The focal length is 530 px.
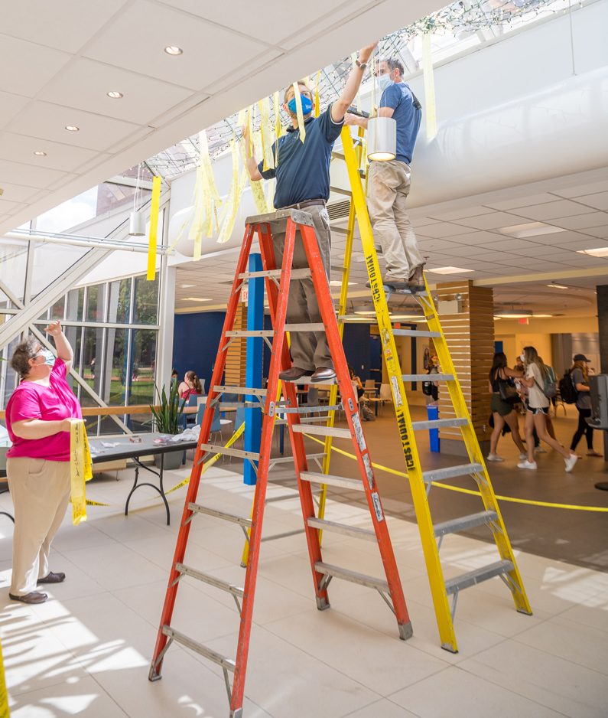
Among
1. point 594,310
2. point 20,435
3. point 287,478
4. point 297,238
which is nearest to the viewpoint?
point 297,238

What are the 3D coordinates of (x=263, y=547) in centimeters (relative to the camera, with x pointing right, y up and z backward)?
(-33, -152, -425)

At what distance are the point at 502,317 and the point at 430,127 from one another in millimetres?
15146

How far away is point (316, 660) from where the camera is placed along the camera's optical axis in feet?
8.45

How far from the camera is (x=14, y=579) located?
3240 millimetres

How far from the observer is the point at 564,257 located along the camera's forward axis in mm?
7609

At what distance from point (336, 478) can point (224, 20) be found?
7.07ft

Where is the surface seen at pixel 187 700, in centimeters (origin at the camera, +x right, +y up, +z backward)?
(-49, -145, -224)

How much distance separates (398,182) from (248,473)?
14.3ft

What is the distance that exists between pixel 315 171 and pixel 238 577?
8.81 ft

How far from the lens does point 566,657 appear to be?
263cm

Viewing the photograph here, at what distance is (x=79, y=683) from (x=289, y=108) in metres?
3.01

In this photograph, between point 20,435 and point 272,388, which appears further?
point 20,435

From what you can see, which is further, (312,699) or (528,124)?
(528,124)

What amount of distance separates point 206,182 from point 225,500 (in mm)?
3332

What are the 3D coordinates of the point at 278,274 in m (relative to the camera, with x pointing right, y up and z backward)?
(-0.12, 0.39, -2.41)

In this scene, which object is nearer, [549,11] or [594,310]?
[549,11]

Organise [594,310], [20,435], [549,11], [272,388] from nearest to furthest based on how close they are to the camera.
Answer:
[272,388]
[20,435]
[549,11]
[594,310]

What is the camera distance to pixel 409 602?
3.26m

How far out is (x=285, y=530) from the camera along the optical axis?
4750mm

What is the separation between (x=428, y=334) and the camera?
9.71ft

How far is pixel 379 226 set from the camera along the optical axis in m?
3.18

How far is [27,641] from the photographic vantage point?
2738 mm
